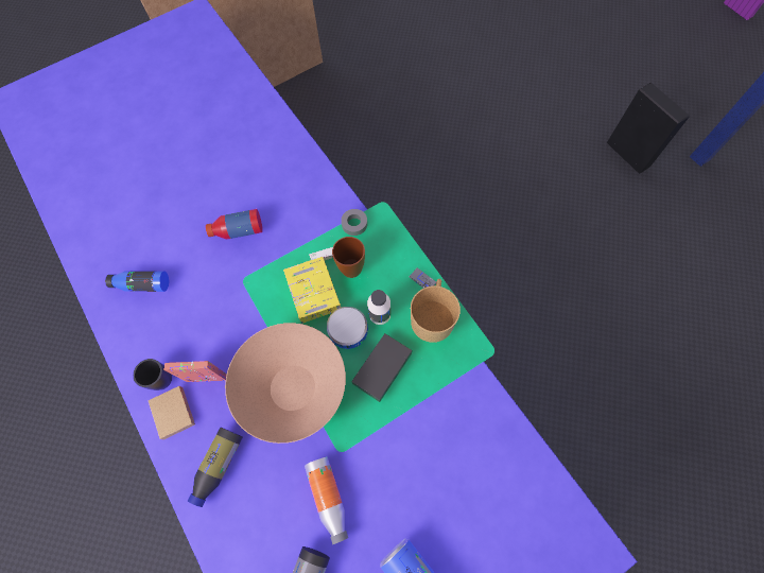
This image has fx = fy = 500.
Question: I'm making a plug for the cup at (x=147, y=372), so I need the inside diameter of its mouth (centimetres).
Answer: 5.0

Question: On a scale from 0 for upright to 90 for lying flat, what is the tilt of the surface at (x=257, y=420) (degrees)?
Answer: 43

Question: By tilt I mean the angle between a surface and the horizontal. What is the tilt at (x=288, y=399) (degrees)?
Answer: 0

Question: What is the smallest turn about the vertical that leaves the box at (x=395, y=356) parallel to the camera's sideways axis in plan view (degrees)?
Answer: 56

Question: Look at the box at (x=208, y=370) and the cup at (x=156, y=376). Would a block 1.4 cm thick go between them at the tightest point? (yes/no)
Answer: Yes.

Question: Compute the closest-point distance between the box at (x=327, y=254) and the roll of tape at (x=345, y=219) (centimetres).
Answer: 5.0

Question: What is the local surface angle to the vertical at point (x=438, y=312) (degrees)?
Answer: 90

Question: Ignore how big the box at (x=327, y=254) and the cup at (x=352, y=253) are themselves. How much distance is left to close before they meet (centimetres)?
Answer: 2.1

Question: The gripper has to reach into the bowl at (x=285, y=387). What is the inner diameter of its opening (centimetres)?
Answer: 22.7

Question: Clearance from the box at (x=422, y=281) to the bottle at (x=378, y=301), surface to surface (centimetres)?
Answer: 8.4

